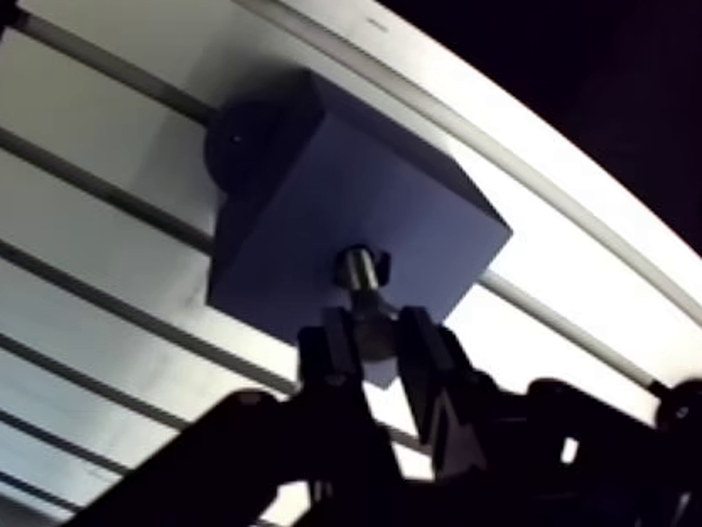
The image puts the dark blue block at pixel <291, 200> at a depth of 19.5 cm.
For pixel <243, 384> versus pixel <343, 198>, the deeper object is pixel <243, 384>.
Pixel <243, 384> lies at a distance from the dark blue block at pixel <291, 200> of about 14.6 cm.
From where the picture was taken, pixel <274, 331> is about 21.6 cm away.
